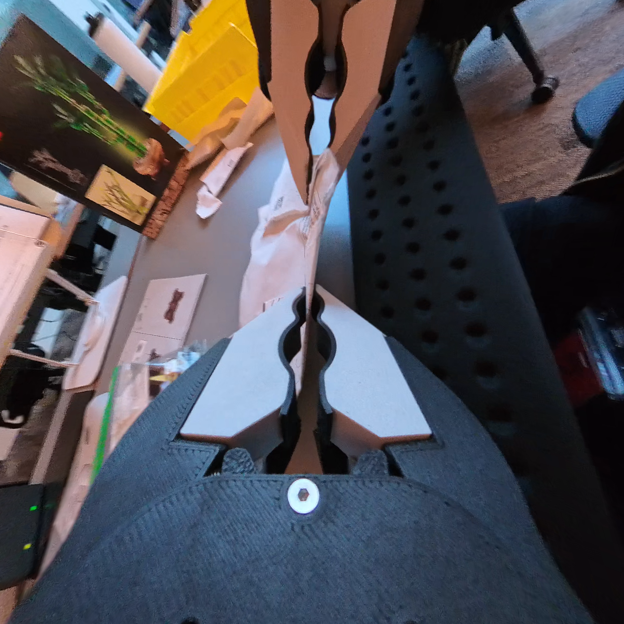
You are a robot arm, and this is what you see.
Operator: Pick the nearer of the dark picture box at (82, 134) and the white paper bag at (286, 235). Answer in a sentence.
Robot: That would be the white paper bag.
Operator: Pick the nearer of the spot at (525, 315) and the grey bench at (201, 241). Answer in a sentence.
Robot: That would be the spot at (525, 315).
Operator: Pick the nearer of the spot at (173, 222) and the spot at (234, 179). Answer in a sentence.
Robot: That would be the spot at (234, 179).
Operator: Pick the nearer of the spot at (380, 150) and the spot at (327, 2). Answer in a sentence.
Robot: That would be the spot at (327, 2).
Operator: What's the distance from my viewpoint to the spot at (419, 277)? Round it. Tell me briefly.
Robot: Somewhere near 18 cm.
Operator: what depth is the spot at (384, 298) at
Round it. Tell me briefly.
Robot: 18 cm or so.
